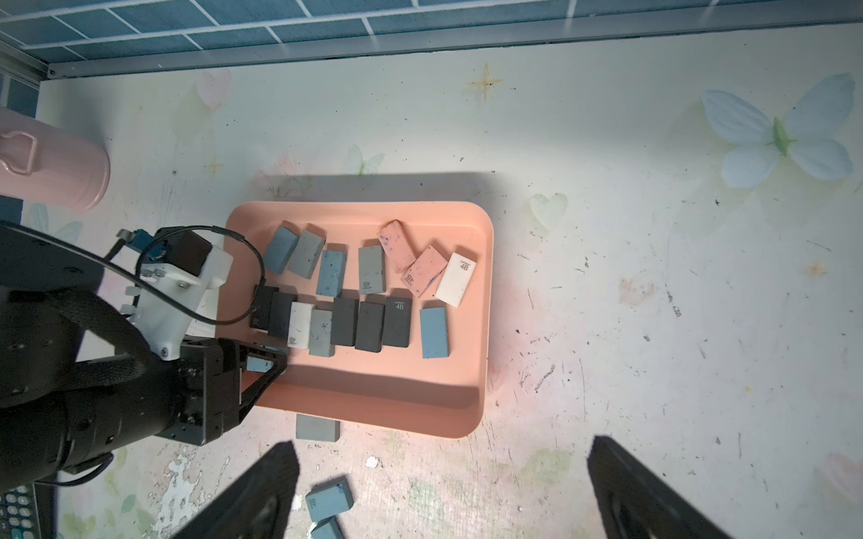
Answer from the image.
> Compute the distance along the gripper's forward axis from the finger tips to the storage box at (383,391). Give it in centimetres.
16 cm.
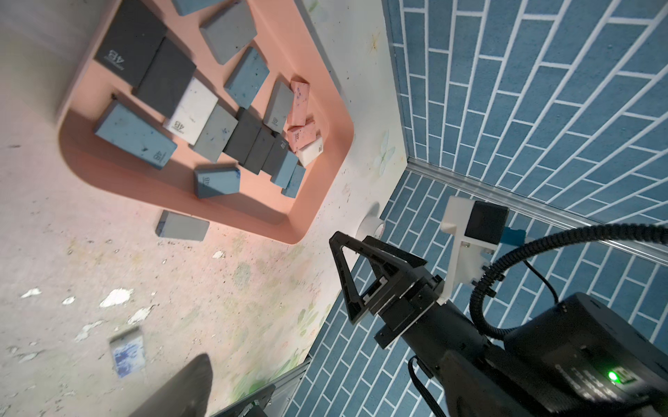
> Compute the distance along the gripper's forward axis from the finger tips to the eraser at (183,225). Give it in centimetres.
14 cm.
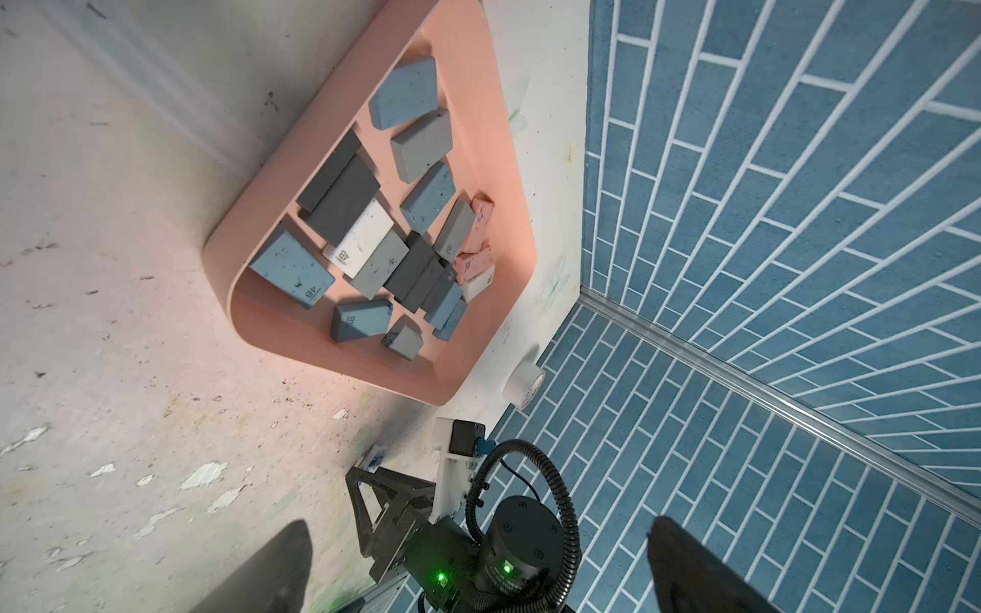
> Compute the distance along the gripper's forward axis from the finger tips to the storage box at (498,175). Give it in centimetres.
24 cm.
